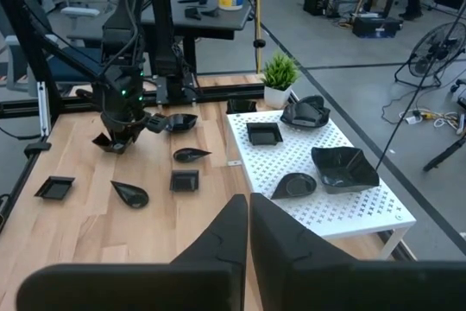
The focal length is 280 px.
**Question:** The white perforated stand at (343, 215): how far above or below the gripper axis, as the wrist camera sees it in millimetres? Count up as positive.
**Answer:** -167

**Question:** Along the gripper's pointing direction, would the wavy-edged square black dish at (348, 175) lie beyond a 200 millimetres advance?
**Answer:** yes

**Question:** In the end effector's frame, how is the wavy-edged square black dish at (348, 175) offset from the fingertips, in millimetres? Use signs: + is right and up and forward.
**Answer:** [183, -123, 299]

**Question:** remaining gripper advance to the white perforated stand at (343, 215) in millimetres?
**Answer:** 255

